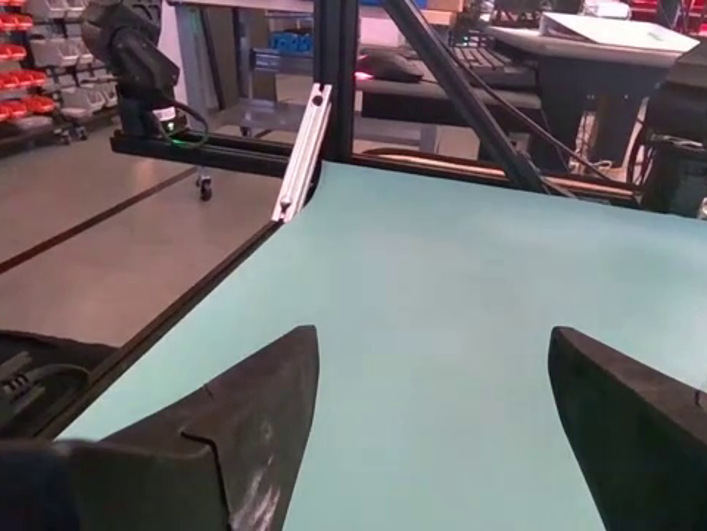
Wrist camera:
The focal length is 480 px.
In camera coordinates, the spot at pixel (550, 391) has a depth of 26cm.
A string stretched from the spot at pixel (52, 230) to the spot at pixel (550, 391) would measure 266cm.
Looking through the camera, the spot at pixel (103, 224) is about 245cm away.
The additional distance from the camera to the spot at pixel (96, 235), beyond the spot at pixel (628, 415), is 228cm.
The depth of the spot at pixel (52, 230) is 240cm.
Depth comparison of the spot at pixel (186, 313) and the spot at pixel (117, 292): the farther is the spot at pixel (117, 292).
